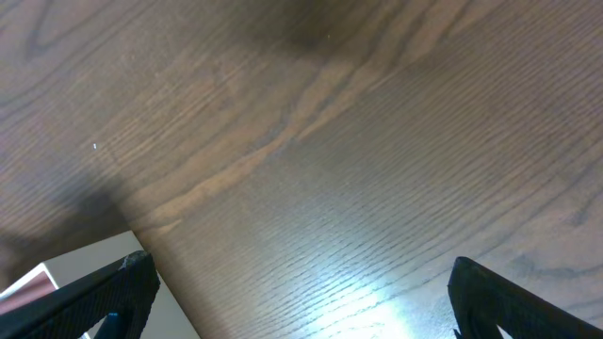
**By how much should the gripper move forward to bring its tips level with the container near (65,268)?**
10.7cm

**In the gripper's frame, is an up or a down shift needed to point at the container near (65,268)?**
down

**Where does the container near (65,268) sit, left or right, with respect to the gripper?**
left

